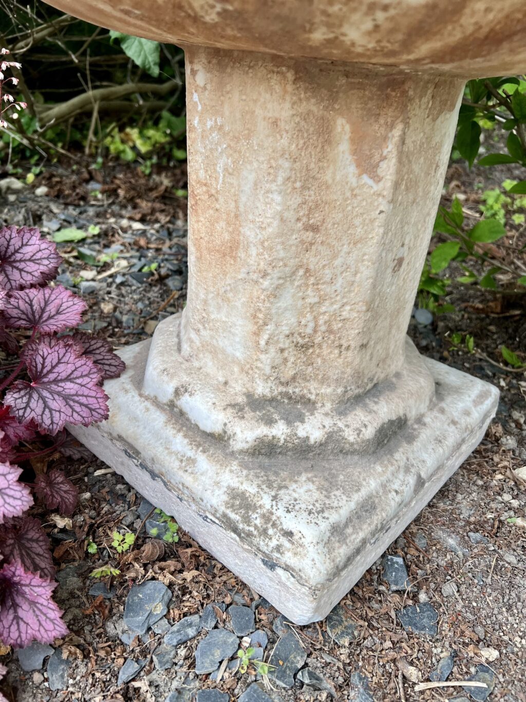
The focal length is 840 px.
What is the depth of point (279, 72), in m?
0.61
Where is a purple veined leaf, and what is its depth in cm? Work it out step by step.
Location: (58, 388)
Edges: (17, 380), (107, 399)
Size in the image = sqrt((107 - 17)^2 + (399 - 380)^2) = 92 px
Actual size: about 7.7 cm
Distance = focal length * actual size / size in the image = 840 * 7.7 / 92 = 70.3 cm
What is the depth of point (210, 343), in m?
0.76
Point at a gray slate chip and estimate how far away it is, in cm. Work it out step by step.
Location: (146, 605)
Edges: (130, 628), (161, 582)
Size in the image = sqrt((161 - 130)^2 + (628 - 582)^2) = 55 px
Actual size: about 4.7 cm
Distance = focal length * actual size / size in the image = 840 * 4.7 / 55 = 71.8 cm
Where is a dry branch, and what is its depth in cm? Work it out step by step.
Location: (96, 97)
Edges: (38, 115), (172, 81)
Size in the image = sqrt((172 - 38)^2 + (115 - 81)^2) = 138 px
Actual size: about 21.8 cm
Distance = focal length * actual size / size in the image = 840 * 21.8 / 138 = 132.7 cm
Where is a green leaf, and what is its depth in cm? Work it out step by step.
Location: (139, 51)
Edges: (111, 30), (158, 66)
Size in the image = sqrt((158 - 111)^2 + (66 - 30)^2) = 59 px
Actual size: about 7.1 cm
Distance = focal length * actual size / size in the image = 840 * 7.1 / 59 = 101.1 cm
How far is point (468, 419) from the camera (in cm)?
81.6
